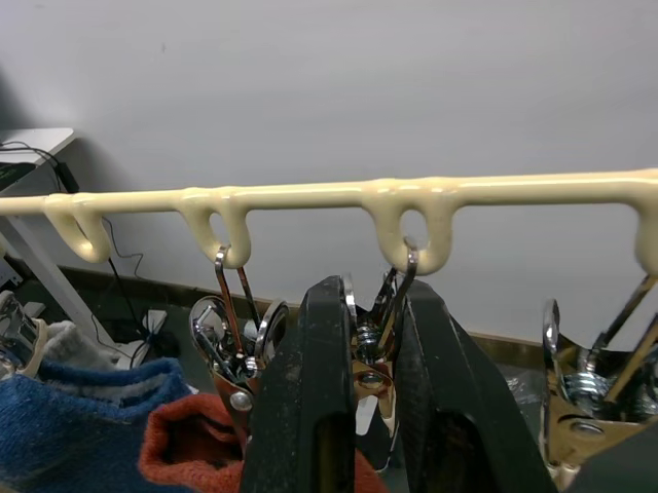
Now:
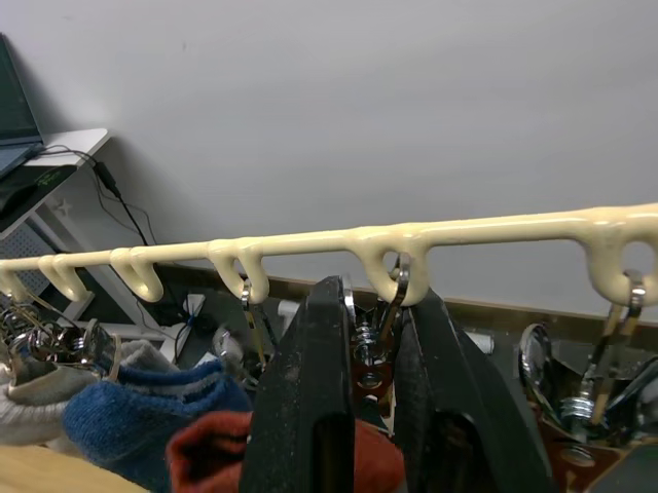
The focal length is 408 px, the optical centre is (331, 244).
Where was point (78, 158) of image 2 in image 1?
[38, 157]
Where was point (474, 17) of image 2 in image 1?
[460, 41]
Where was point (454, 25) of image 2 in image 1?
[440, 47]
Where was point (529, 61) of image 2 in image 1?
[512, 88]
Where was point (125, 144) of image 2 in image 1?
[92, 146]
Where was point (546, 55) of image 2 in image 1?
[527, 84]
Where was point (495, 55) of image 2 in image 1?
[478, 80]
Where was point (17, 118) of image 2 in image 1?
out of view
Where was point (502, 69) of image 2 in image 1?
[484, 94]
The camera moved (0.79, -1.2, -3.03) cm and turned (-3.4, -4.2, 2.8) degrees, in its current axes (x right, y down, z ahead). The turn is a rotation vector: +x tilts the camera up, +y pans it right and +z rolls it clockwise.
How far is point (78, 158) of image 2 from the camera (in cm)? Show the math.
In image 1: (38, 157)
Lens distortion: small
Without the rotation = (38, 157) rotated by (3.4, 4.2, -2.8) degrees = (73, 150)
Parallax in y = 150 - 158 = -8 px, too small to triangulate
Depth by eye ~ 91.0 cm
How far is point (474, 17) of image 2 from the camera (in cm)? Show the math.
In image 1: (460, 41)
Lens distortion: small
Without the rotation = (460, 41) rotated by (3.4, 4.2, -2.8) degrees = (487, -3)
Parallax in y = -3 - 17 = -20 px
Pixels from centre = -3 - 244 = -247 px
Depth = (focal length * move down - pixels from centre * move ahead) / parallax = (408 * (-1.2) - (-247) * (-3.03)) / (-20) = (-489.6 - 748.41) / (-20) = -1238.01 / (-20) = 61.9 cm
